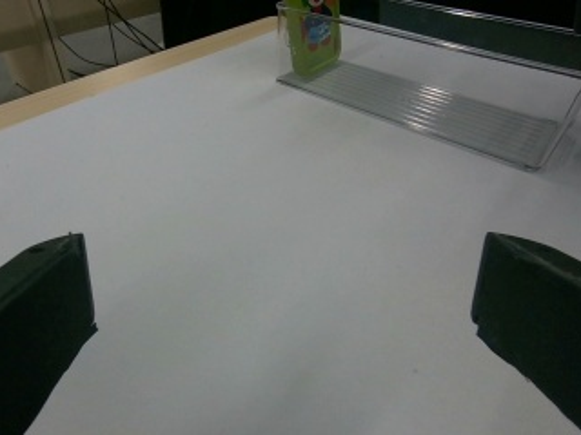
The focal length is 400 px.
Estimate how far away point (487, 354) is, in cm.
18.9
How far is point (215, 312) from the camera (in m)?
0.204
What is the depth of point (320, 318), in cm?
20.3
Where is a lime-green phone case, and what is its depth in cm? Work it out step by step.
Pixel: (313, 31)
Endpoints: (289, 38), (340, 35)
Span in the image = sqrt((340 - 289)^2 + (38 - 35)^2) = 51 px
Actual span: about 4.9 cm
Distance = focal length * actual span / span in the image = 400 * 4.9 / 51 = 38.4 cm
